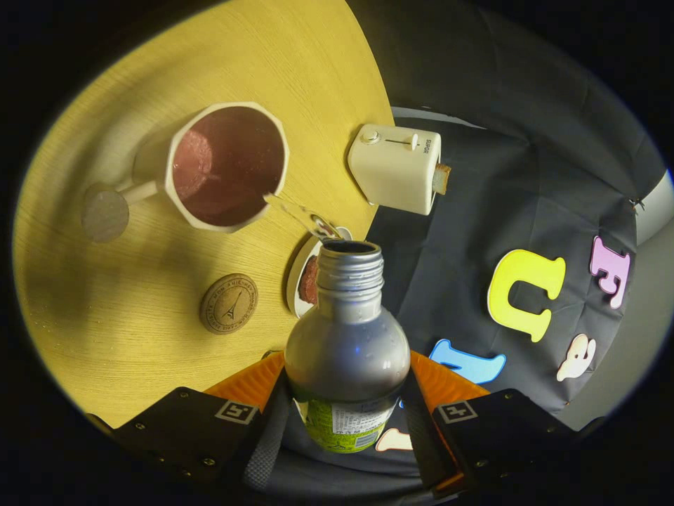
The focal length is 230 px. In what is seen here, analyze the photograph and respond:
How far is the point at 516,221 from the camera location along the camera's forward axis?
613mm

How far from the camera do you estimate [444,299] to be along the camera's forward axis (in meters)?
0.640

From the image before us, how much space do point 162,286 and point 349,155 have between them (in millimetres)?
388

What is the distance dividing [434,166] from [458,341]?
581 mm

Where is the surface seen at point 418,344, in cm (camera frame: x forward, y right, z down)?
(63.2, 25.0, 32.3)

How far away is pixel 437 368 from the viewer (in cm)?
10.3

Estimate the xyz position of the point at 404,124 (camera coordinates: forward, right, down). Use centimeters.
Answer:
(82.1, 28.1, -64.2)

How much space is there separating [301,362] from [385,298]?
24.95 inches

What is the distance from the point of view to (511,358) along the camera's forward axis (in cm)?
51.9

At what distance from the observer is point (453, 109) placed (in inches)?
27.25

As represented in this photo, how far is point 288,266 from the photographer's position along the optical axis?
35.9cm

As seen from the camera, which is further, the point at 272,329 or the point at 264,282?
the point at 272,329

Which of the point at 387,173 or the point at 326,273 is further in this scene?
the point at 387,173

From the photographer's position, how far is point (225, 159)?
0.497 feet

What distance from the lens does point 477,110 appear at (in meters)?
0.627

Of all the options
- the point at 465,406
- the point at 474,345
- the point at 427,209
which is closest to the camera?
the point at 465,406

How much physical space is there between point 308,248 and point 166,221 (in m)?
0.232

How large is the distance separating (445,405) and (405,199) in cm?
47.0

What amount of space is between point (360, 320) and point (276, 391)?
0.059m

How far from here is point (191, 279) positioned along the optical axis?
20.6 cm

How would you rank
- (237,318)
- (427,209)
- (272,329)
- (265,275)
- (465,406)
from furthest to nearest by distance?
(427,209), (272,329), (265,275), (237,318), (465,406)

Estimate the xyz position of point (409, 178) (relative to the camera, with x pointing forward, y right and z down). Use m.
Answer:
(0.380, 0.129, -0.156)

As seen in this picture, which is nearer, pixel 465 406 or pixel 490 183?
pixel 465 406
